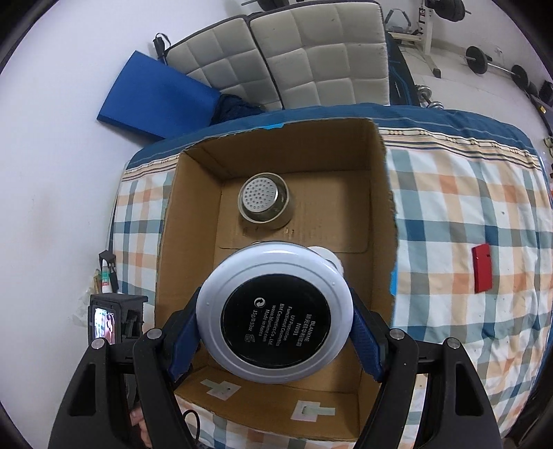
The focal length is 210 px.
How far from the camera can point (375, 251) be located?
0.242 m

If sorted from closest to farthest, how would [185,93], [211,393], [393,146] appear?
[211,393]
[393,146]
[185,93]

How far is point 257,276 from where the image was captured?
8.7 cm

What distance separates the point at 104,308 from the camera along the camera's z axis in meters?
0.155

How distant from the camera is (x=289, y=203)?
0.271m

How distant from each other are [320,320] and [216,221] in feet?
0.940

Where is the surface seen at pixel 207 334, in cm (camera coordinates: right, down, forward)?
(-3.1, 4.6, 8.6)

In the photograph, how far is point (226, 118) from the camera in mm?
727

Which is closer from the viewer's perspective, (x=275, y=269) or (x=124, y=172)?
(x=275, y=269)

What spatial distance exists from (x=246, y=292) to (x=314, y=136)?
208mm

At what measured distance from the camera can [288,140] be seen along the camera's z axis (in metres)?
0.242

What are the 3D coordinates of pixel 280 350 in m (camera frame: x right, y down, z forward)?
(0.003, 0.052, 0.085)

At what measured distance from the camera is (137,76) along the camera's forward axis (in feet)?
1.489

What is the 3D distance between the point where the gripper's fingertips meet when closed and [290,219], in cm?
18.4

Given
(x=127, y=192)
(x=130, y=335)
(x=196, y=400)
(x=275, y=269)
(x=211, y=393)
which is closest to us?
(x=275, y=269)

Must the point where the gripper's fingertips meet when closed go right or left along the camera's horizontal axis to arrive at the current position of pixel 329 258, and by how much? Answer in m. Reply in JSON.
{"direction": "right", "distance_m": 0.062}

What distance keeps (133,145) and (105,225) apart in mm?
294

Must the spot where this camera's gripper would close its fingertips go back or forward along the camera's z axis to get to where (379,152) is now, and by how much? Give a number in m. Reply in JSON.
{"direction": "forward", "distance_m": 0.053}

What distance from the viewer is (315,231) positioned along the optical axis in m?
0.288

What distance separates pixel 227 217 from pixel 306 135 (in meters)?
0.181

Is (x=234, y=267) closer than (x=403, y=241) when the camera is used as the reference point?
Yes

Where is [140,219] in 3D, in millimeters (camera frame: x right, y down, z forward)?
(-311, -34, 422)

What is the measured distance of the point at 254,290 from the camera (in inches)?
3.43

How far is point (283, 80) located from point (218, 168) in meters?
0.498

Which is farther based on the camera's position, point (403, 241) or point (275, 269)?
point (403, 241)

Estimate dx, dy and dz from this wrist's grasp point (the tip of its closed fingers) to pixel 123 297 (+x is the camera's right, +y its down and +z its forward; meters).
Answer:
(-0.145, 0.024, 0.030)

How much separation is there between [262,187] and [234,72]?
27.53 inches
